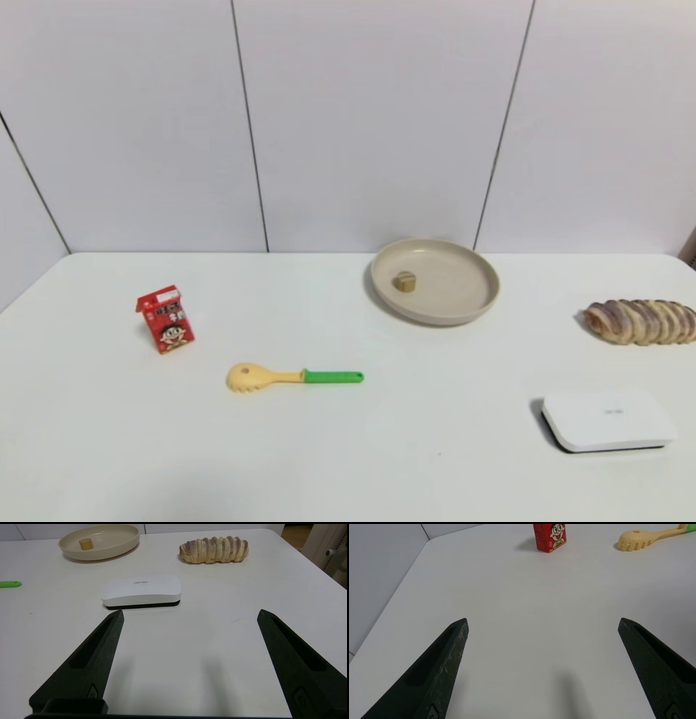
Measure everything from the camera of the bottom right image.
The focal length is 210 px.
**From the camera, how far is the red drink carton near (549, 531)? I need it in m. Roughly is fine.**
0.34 m

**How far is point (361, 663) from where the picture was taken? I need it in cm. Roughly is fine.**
27 cm

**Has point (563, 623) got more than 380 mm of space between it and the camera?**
No

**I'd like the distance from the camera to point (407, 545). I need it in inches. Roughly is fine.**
18 in

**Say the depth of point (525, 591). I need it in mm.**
300 mm

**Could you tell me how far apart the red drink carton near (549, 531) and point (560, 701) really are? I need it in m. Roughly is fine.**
0.27 m

